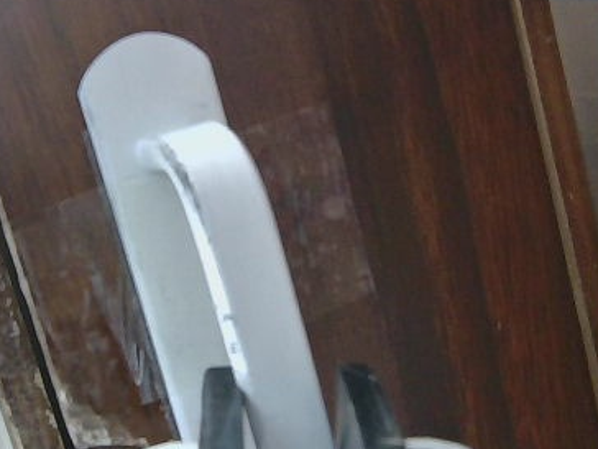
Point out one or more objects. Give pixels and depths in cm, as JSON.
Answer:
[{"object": "long white bar handle", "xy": [224, 244], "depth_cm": 13.6}]

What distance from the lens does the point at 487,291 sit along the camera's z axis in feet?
0.858

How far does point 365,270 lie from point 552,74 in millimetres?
94

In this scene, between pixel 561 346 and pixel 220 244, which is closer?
pixel 220 244

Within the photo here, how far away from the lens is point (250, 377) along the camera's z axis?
0.452 feet

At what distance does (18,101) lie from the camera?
0.189 meters

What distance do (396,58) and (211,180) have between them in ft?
0.407

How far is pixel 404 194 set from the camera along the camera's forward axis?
247mm

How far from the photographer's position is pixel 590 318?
27.7 cm

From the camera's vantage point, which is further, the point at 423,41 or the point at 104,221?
the point at 423,41

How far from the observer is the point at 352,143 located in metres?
0.238

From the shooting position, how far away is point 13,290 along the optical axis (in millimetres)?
199

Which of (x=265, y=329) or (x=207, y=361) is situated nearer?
(x=265, y=329)

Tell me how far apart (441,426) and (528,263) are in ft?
0.203

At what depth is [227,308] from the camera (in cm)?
13.6

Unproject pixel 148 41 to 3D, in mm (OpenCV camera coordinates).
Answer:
(-31, -38, 157)

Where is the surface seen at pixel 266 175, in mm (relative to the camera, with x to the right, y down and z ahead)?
(-8, -12, 193)

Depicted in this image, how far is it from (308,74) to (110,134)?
84 mm
